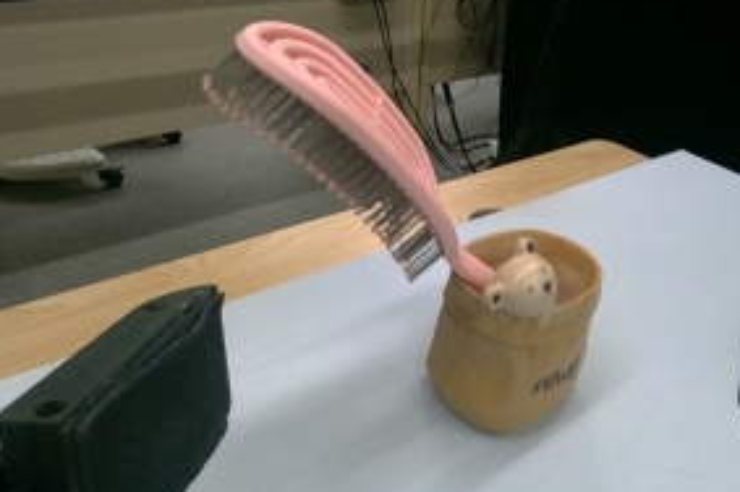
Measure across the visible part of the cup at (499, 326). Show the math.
True span: about 7.3 cm
Edges: (439, 311), (583, 348)
Span in the image = sqrt((583 - 439)^2 + (348 - 311)^2) = 149 px
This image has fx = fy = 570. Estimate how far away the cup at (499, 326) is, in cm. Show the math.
Distance from the camera = focal length * true span / span in the image = 570 * 7.3 / 149 = 27.9 cm
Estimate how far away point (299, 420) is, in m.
0.293
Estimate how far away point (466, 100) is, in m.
1.945
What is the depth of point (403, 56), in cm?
155.9
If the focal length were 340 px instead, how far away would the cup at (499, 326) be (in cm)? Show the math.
Distance from the camera = focal length * true span / span in the image = 340 * 7.3 / 149 = 16.7 cm
